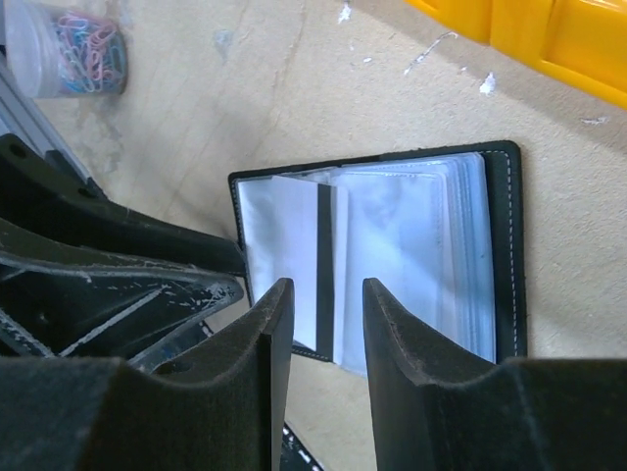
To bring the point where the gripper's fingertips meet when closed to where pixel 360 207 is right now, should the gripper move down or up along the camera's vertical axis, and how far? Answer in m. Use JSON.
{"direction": "up", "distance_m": 0.030}

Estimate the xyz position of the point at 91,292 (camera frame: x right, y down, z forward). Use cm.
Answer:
(-9.3, 2.4, 18.1)

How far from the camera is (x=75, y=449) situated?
0.03m

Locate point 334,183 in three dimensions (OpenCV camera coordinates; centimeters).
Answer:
(1.0, -2.3, 19.1)

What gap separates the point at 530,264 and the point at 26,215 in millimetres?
216

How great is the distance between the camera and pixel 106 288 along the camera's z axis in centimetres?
18.2

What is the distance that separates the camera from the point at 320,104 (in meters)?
0.20

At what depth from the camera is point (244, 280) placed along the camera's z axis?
0.26 metres

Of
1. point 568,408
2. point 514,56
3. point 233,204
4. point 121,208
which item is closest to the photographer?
point 568,408

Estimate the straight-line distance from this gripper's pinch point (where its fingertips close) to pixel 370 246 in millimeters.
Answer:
40

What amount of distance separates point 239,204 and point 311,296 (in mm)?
69

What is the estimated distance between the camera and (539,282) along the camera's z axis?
0.15 metres

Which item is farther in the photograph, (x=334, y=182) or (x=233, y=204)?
(x=233, y=204)

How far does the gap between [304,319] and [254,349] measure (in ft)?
0.46

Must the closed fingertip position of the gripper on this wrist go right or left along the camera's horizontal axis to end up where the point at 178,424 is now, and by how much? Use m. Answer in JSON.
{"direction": "left", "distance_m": 0.020}

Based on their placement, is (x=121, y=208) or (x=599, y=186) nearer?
(x=599, y=186)

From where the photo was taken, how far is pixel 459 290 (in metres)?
0.16

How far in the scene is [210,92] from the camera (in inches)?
9.95

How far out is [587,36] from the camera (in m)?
0.09

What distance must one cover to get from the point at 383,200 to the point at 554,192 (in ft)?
0.20

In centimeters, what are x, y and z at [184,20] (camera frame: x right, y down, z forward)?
(-7.6, -12.7, 25.4)

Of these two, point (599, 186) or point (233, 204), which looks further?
point (233, 204)

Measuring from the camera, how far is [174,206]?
1.007 feet

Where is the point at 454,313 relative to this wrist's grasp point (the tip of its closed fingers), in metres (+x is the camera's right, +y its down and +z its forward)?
(0.050, 0.013, 0.014)

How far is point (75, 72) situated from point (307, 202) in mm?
200

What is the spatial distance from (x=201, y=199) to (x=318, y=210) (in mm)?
112

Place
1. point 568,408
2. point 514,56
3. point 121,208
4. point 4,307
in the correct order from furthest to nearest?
1. point 121,208
2. point 4,307
3. point 514,56
4. point 568,408
